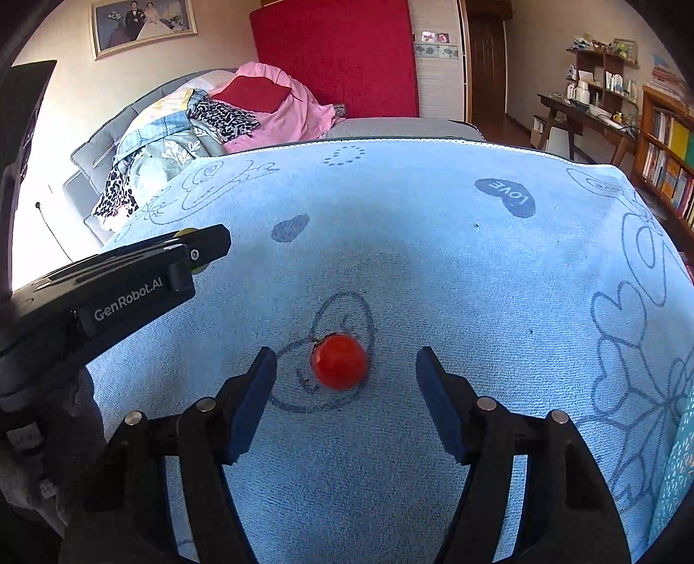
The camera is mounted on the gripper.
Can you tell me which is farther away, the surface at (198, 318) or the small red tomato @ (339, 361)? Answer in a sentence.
The surface at (198, 318) sits farther back.
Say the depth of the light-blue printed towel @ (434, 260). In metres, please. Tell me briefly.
Around 0.177 m.
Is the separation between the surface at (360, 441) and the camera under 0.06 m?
no
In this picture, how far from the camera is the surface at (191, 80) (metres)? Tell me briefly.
1.279 m from the camera.
